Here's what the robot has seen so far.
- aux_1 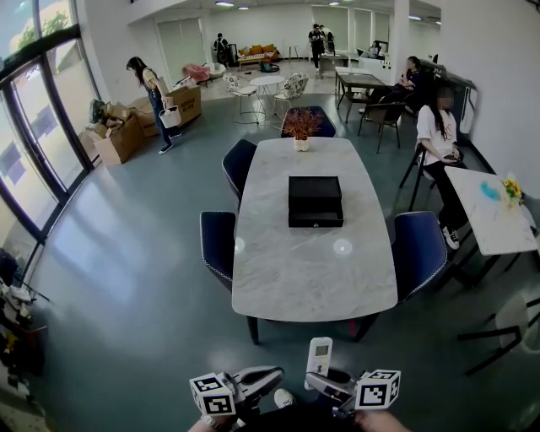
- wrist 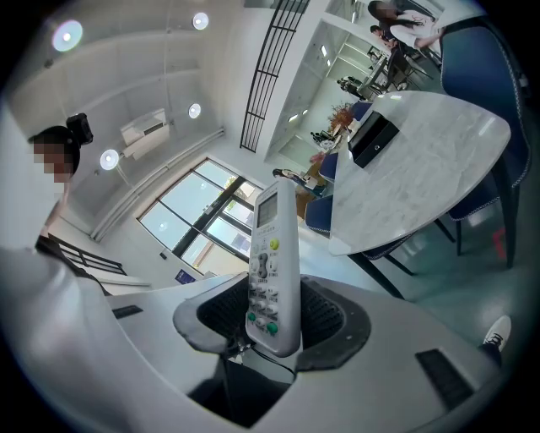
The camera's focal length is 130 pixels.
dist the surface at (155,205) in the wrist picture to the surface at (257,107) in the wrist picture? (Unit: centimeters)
They're about 469 centimetres apart.

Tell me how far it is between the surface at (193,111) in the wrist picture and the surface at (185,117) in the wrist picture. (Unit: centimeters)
Estimated: 50 centimetres.

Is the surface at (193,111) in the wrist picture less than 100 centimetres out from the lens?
No.

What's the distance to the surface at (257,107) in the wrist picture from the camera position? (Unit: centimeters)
Approximately 360 centimetres.

